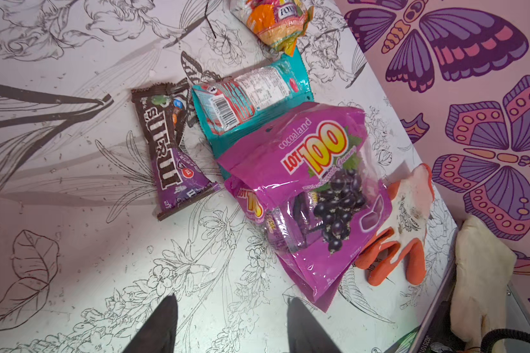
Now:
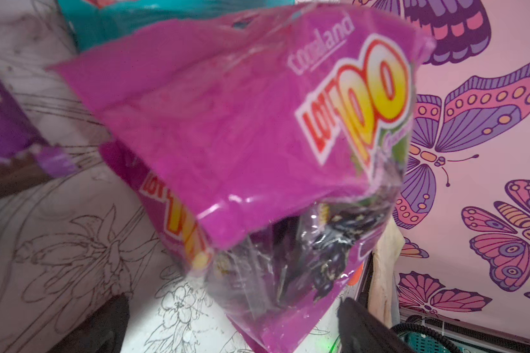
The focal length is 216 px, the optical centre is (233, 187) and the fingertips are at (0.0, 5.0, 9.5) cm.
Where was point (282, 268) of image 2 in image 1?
[300, 224]
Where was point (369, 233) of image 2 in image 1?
[360, 211]
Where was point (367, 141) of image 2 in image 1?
[324, 163]
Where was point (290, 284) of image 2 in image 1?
[308, 234]
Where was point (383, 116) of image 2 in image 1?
[333, 151]
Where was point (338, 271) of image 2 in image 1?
[344, 235]
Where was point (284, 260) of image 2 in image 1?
[300, 220]
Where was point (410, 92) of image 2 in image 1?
[347, 138]
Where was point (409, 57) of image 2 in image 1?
[343, 124]
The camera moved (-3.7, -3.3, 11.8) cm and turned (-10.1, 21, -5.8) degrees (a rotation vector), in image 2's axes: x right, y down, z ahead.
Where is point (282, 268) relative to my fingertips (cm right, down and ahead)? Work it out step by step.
In image 1: (300, 224)
Lens distortion: small
With the camera's turn undone = (300, 224) rotated by (10.1, -21, 5.8) degrees = (216, 187)
Parallax in y = 187 - 268 = -81 px
Pixels from centre = 187 - 187 = 0 px
Depth = (focal length * move down - pixels from centre * move ahead) / parallax = (216 * (-3.3) - 0 * 11.8) / (-81) = (-712.8 - 0) / (-81) = -712.8 / (-81) = 8.8 cm
Right of the camera ≈ 2.0 cm
Down from the camera ≈ 3.1 cm
Offset = (right, down, depth) - fingertips = (2.0, 3.1, 8.8) - (0.0, 5.0, 9.5) = (2.0, -1.9, -0.7) cm
Would closing now pinch that exact spot? no
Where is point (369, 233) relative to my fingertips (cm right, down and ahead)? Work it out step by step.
In image 1: (360, 211)
Lens distortion: small
With the camera's turn undone = (360, 211) rotated by (10.1, -21, 5.8) degrees = (268, 179)
Parallax in x = 268 - 369 = -101 px
Pixels from centre = 268 - 233 = 35 px
Depth = (focal length * move right - pixels from centre * move ahead) / parallax = (216 * (-3.7) - 35 * 11.8) / (-101) = (-799.2 - 413) / (-101) = -1212.2 / (-101) = 12.0 cm
Right of the camera ≈ 7.6 cm
Down from the camera ≈ 2.4 cm
Offset = (right, down, depth) - fingertips = (7.6, 2.4, 12.0) - (0.0, 5.0, 9.5) = (7.6, -2.6, 2.5) cm
Would closing now pinch that exact spot? no
